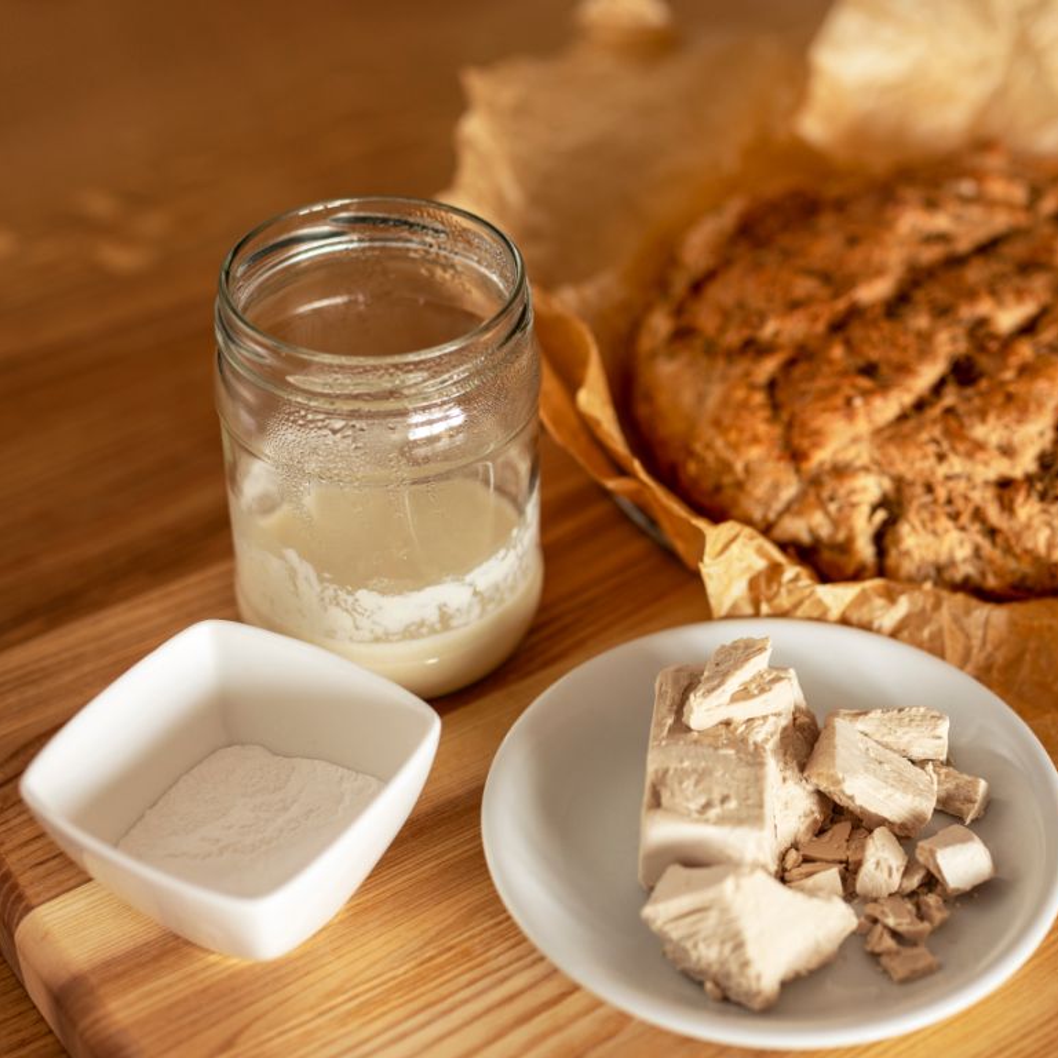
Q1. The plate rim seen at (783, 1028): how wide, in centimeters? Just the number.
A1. 12.6

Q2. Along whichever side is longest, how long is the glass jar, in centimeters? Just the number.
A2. 12.7

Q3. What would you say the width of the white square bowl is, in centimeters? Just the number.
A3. 8.2

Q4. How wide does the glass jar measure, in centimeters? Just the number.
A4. 8.0

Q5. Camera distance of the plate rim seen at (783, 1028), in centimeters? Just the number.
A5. 51.0

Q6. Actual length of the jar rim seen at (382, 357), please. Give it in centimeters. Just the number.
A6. 7.6

